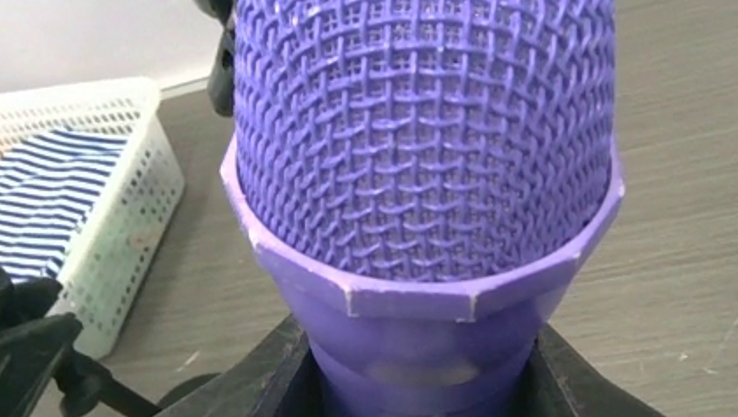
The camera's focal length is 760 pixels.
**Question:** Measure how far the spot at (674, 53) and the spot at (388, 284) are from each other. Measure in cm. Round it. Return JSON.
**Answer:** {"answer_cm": 57}

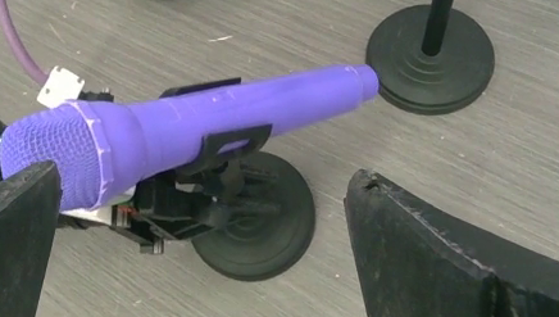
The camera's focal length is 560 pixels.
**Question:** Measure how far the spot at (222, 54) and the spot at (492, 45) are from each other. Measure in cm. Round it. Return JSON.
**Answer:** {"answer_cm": 25}

